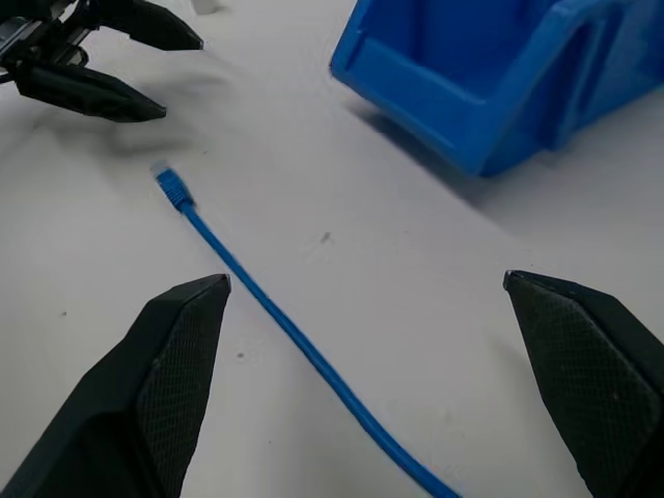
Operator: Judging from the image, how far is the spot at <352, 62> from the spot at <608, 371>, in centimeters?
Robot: 20.3
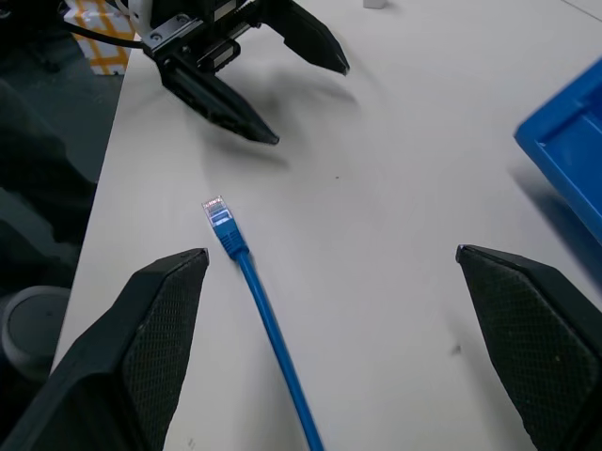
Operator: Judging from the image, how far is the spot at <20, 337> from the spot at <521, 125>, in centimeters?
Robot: 37.1
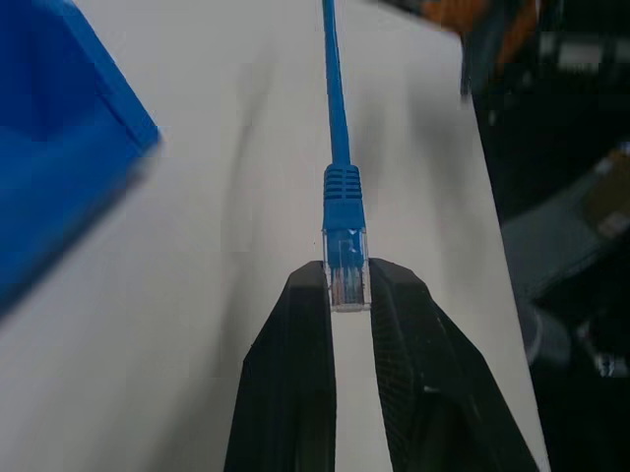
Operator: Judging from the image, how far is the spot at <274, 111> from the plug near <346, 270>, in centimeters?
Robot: 22.8
